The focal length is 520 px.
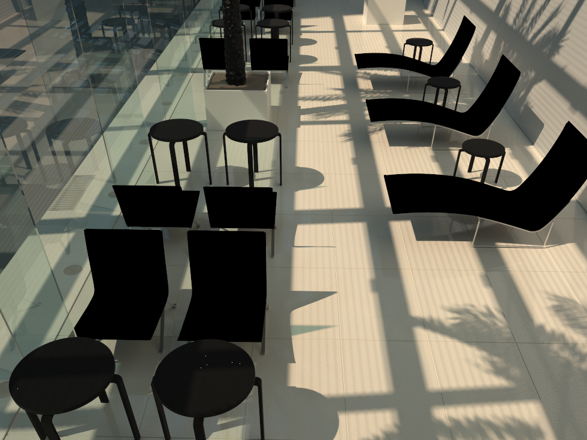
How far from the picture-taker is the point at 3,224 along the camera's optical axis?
3519 millimetres

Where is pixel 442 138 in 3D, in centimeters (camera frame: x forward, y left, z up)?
(880, -241, 128)

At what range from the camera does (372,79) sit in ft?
37.0

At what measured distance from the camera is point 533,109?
890cm

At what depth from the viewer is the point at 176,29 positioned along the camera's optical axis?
27.7 ft

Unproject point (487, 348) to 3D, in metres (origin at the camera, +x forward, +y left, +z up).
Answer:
(4.70, -1.79, -1.17)

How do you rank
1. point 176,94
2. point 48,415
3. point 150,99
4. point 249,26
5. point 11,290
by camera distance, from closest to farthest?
point 48,415 → point 11,290 → point 150,99 → point 176,94 → point 249,26

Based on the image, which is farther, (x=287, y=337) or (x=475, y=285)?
(x=475, y=285)

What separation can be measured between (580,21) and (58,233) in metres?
7.74

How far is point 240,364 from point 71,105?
3.39m

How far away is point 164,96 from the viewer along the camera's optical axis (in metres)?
8.95

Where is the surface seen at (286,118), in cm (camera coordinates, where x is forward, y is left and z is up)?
(947, 13, 171)

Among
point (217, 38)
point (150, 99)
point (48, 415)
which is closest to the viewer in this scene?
point (48, 415)

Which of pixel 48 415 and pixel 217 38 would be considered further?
pixel 217 38

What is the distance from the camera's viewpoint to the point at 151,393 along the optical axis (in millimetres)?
4219

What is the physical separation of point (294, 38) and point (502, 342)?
36.0 ft

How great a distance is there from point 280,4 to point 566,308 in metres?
11.7

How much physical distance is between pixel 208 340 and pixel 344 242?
9.37 feet

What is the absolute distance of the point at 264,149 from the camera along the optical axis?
8398 millimetres

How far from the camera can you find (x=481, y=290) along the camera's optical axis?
5433 millimetres

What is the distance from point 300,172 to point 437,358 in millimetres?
3871

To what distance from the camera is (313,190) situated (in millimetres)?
7274
